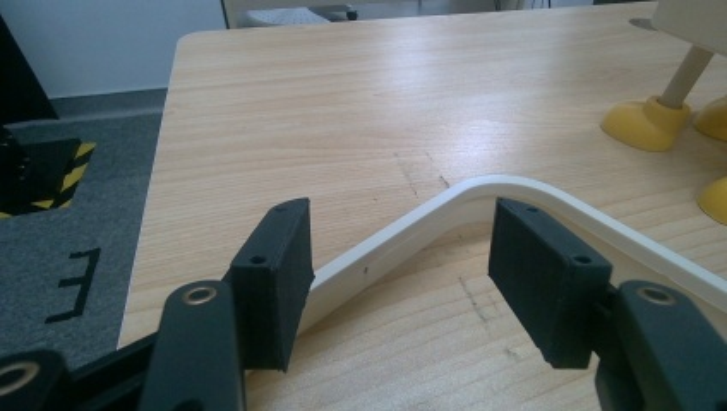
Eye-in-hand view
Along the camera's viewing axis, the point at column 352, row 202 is 0.211 meters out.
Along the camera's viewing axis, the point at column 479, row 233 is 0.197 meters out.
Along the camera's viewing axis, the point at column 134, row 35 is 1.239 meters out.
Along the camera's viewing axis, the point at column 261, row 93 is 0.302 meters out.
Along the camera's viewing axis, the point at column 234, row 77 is 0.320 meters out.
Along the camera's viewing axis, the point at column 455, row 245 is 0.190 meters out.
